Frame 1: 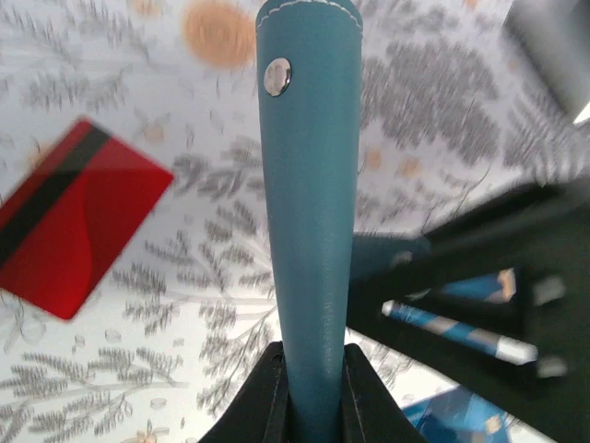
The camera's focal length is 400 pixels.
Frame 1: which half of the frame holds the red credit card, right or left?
left
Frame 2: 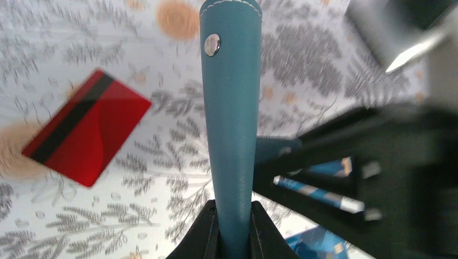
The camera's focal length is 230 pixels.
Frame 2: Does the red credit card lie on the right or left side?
left
